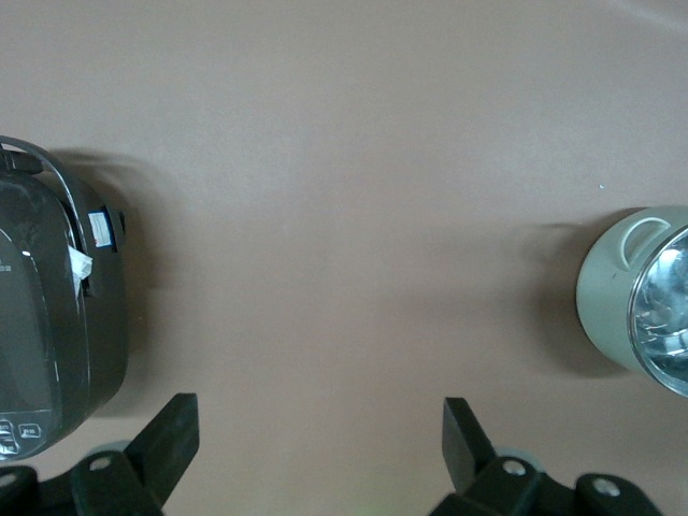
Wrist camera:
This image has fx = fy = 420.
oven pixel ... no oven in this image
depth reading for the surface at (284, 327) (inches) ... 25.5
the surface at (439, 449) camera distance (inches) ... 26.6
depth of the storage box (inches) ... storage box not found
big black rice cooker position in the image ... (47, 324)
